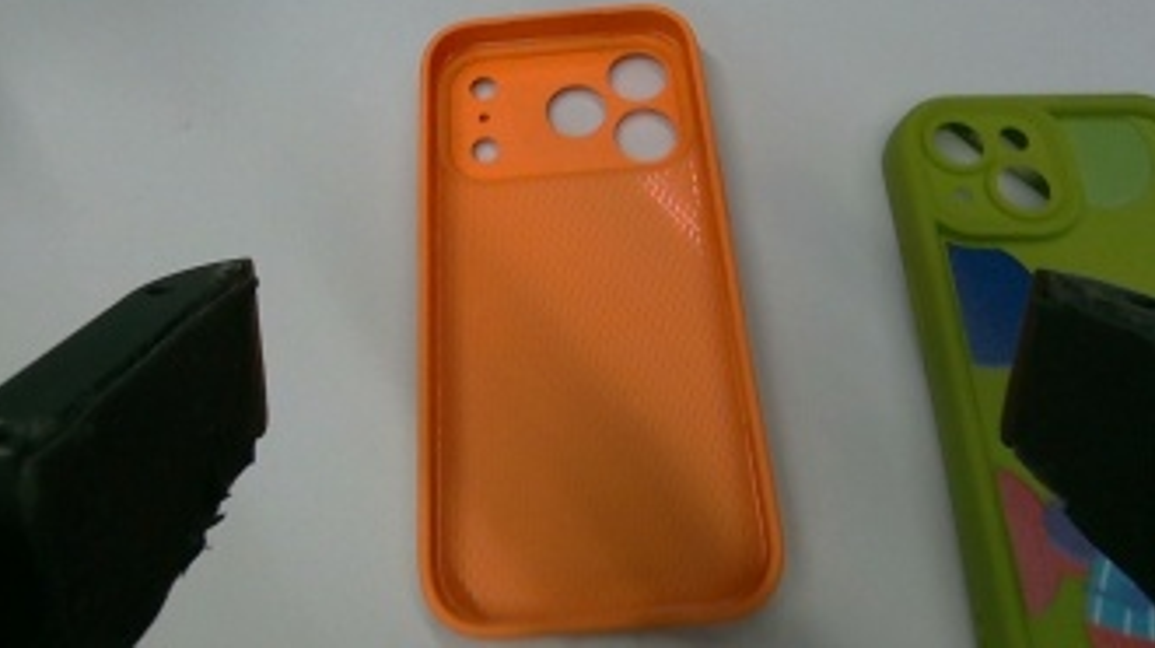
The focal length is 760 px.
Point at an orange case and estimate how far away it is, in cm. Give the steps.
Location: (596, 488)
Endpoints: (422, 336), (739, 308)
Apparent size = sqrt((739 - 422)**2 + (336 - 308)**2) = 318 px
Actual size ~ 7.7 cm
Distance from the camera = focal length * actual size / apparent size = 760 * 7.7 / 318 = 18.4 cm
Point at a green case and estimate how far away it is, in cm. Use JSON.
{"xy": [1037, 183], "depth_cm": 18.5}
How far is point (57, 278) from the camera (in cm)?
20.6
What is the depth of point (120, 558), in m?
0.062
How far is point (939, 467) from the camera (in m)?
0.168
